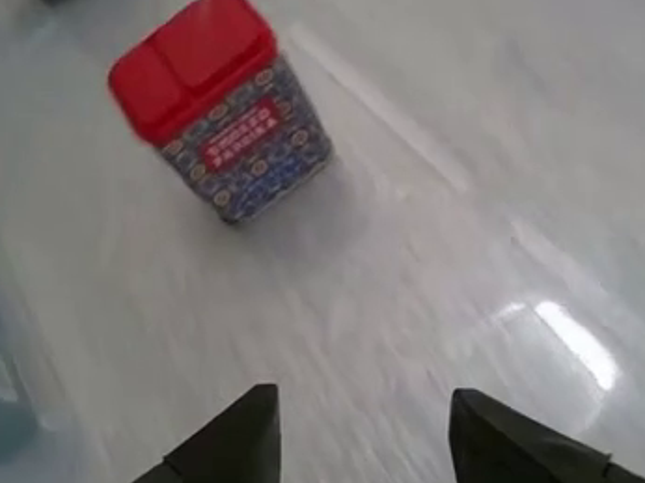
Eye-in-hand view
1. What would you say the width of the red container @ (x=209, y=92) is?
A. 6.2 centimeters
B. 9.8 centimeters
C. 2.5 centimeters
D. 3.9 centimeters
A
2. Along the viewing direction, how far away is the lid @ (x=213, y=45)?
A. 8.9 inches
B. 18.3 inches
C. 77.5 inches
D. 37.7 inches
A
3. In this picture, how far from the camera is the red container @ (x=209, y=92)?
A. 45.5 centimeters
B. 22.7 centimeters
B
